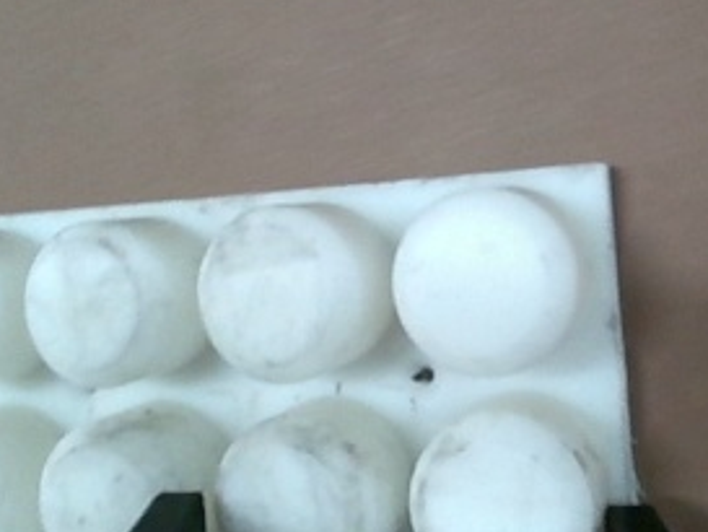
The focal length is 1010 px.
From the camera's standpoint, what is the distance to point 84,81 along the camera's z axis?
19.2 cm

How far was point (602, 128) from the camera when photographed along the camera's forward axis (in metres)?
0.15

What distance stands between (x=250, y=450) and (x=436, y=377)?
0.099 feet

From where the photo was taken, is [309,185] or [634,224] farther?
[309,185]

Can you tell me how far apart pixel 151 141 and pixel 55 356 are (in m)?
0.04

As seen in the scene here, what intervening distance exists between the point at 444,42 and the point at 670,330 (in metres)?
0.06

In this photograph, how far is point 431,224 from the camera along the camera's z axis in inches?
5.67

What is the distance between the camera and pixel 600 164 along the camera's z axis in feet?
0.49

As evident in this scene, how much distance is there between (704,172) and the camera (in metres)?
0.15

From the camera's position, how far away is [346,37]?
171mm

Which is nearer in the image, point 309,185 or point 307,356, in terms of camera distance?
point 307,356

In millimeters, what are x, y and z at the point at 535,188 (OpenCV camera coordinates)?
(28, -12, 154)

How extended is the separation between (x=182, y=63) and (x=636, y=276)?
0.09 meters

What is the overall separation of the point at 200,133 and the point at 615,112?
0.244 feet

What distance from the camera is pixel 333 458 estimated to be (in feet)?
0.50

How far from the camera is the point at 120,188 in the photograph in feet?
0.62

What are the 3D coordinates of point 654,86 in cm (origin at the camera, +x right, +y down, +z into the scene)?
(4.7, -2.8, 15.1)

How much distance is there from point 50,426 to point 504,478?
0.278 feet

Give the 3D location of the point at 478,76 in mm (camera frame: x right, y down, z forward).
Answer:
(21, -31, 162)

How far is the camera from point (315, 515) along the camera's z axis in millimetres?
152

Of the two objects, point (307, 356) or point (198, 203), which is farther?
point (198, 203)
